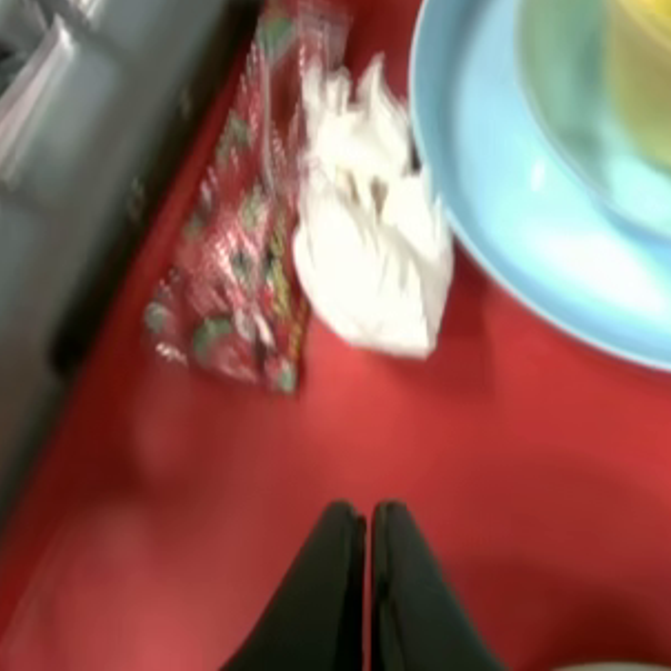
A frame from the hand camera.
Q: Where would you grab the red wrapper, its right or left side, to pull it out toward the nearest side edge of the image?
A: left
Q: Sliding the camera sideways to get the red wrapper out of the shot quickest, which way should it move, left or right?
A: right
